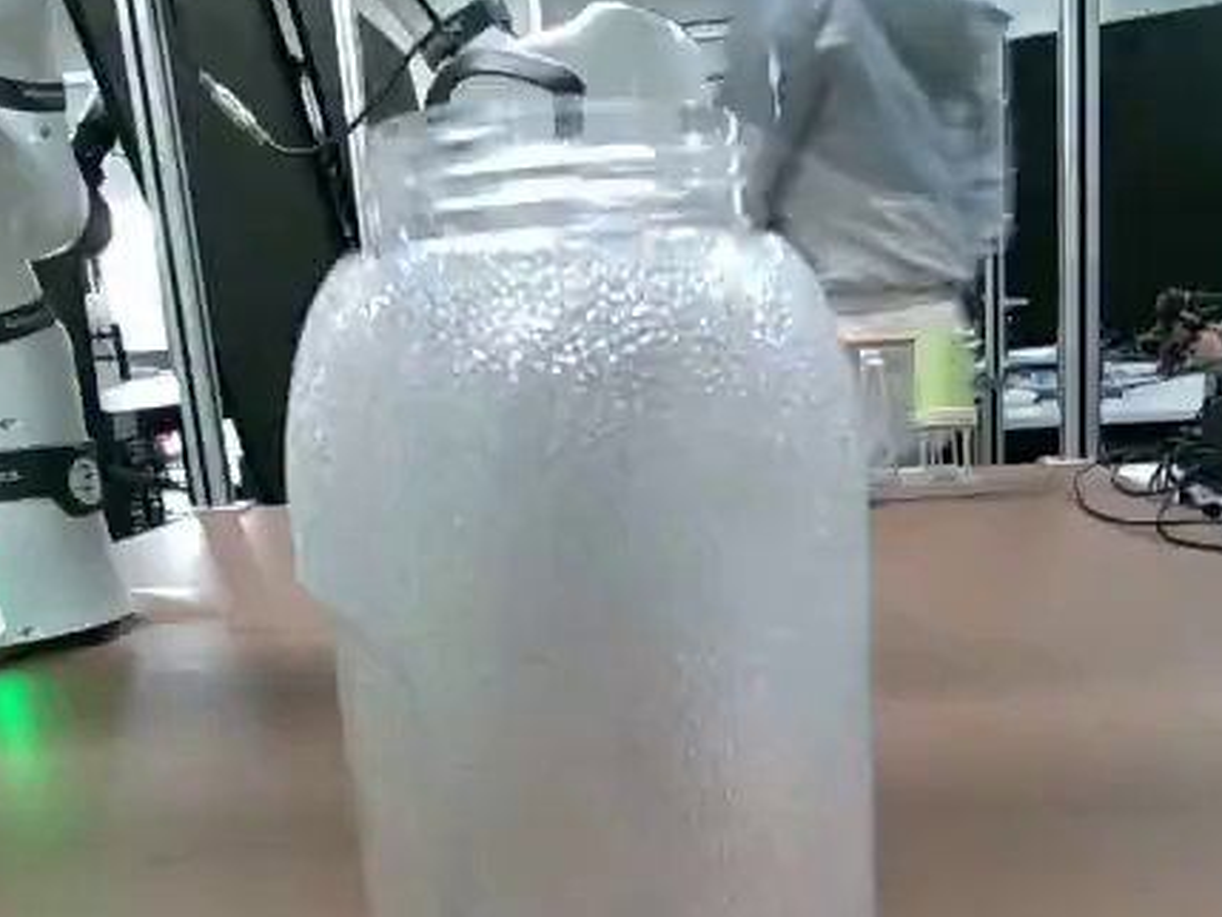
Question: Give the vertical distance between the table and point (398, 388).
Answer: 21.0 centimeters

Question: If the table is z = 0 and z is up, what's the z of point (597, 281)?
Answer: 22.2 centimeters

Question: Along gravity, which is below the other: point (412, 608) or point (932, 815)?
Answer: point (932, 815)

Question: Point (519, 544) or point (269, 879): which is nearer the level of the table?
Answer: point (269, 879)

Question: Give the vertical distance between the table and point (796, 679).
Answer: 16.7 centimeters

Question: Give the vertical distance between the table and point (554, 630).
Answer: 17.9 centimeters

